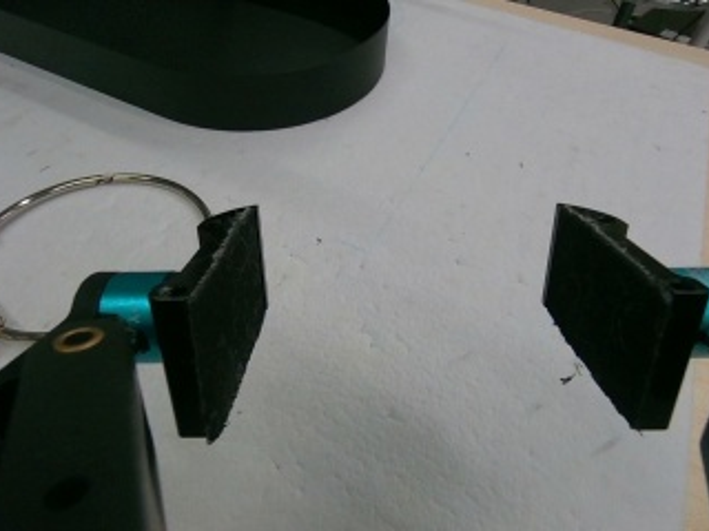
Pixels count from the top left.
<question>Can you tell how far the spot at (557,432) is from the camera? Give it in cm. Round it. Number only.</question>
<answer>14</answer>
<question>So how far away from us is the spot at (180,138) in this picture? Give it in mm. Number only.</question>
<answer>233</answer>
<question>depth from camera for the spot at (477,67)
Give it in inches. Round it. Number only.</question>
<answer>11</answer>
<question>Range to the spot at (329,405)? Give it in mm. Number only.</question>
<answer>148</answer>
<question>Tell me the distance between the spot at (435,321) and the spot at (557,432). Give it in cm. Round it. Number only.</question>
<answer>5</answer>
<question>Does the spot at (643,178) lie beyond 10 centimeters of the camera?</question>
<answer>yes</answer>
